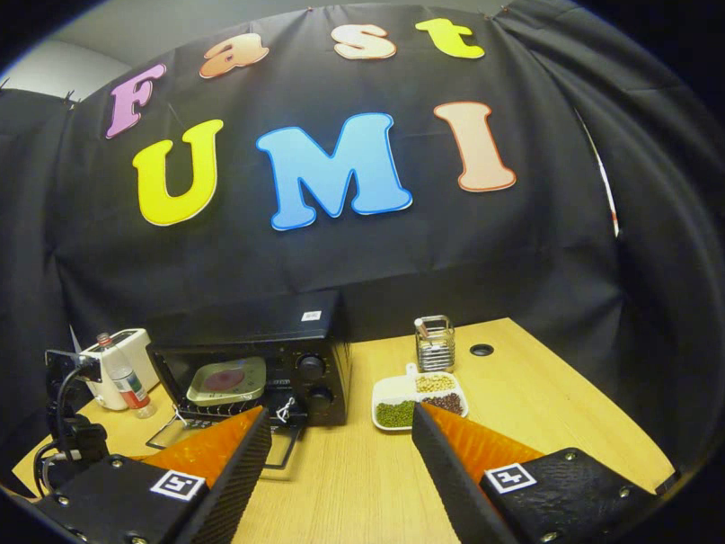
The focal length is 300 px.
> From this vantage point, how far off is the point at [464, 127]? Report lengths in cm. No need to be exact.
62 centimetres.
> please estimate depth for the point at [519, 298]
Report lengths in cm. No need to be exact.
69 centimetres.
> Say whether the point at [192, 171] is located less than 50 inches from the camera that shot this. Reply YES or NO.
YES.
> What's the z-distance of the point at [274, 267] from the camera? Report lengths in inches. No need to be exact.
26 inches.
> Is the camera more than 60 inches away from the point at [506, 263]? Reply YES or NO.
NO.
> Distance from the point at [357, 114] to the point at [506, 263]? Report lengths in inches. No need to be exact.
22 inches.
